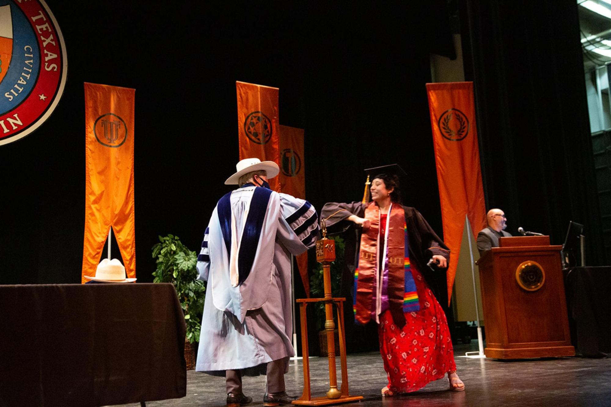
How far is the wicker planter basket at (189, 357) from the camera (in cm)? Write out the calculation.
Edges: (187, 340), (188, 370)
Physical size: about 32.4 cm
Size in pixels = sqrt((188 - 187)^2 + (370 - 340)^2) = 30 px
Focal length: about 610 px
Distance from the camera = focal length * physical size / size in pixels = 610 * 32.4 / 30 = 658.8 cm
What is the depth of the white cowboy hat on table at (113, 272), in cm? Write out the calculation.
Edges: (84, 277), (135, 278)
Physical size: about 30.9 cm
Size in pixels = sqrt((135 - 84)^2 + (278 - 277)^2) = 51 px
Distance from the camera = focal length * physical size / size in pixels = 610 * 30.9 / 51 = 369.6 cm
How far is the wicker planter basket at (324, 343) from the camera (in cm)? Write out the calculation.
Edges: (325, 330), (325, 356)
Physical size: about 33.6 cm
Size in pixels = 356 - 330 = 26 px
Distance from the camera = focal length * physical size / size in pixels = 610 * 33.6 / 26 = 788.3 cm
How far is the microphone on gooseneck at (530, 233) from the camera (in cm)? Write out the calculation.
Edges: (518, 228), (543, 236)
Physical size: about 24.0 cm
Size in pixels = sqrt((543 - 518)^2 + (236 - 228)^2) = 26 px
Distance from the camera = focal length * physical size / size in pixels = 610 * 24.0 / 26 = 563.1 cm
